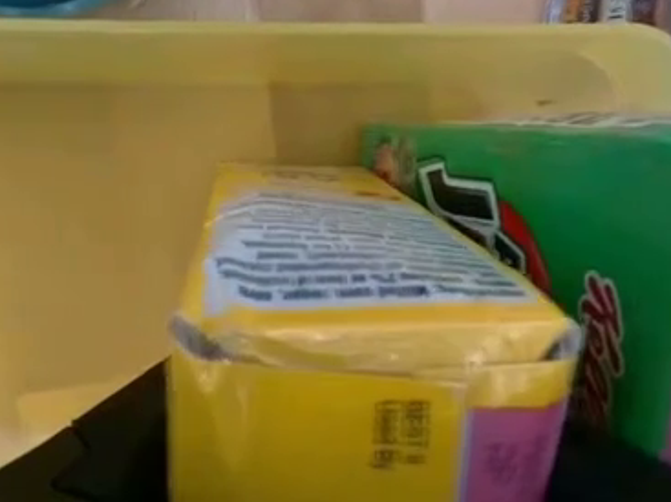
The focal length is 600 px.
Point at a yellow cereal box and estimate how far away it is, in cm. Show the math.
Position in the image: (372, 362)
Opposite edges: (170, 387), (567, 387)
Size in the image = 567 - 170 = 397 px
Actual size ≈ 4.0 cm
Distance = focal length · actual size / size in the image = 600 · 4.0 / 397 = 6.0 cm
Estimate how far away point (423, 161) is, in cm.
12.4
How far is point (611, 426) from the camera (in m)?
0.074
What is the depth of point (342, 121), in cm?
17.3
